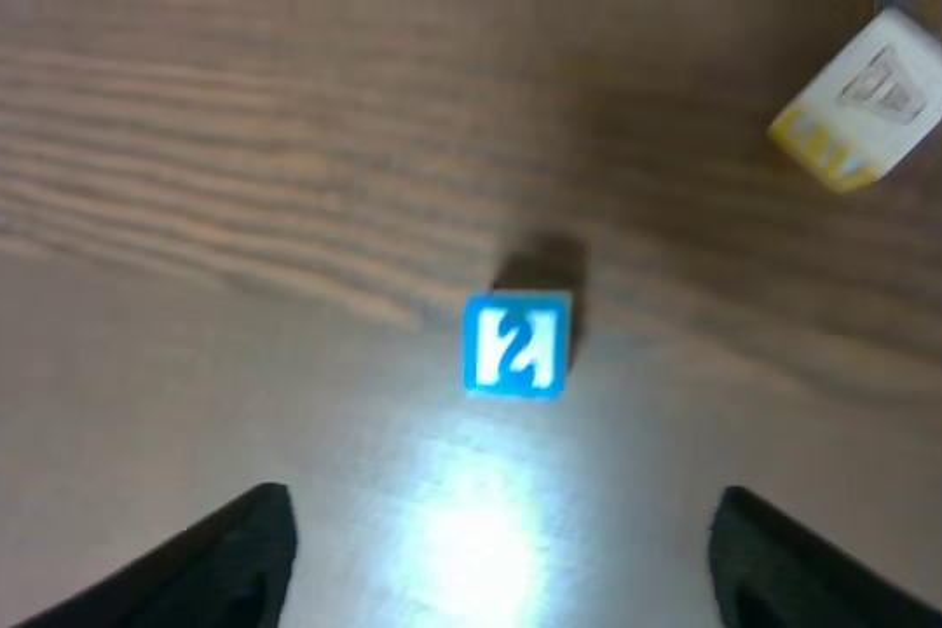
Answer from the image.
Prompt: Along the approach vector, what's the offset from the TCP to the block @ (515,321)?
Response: 7.6 cm

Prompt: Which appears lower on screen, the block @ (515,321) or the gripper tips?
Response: the gripper tips

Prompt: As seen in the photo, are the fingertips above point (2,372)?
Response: no

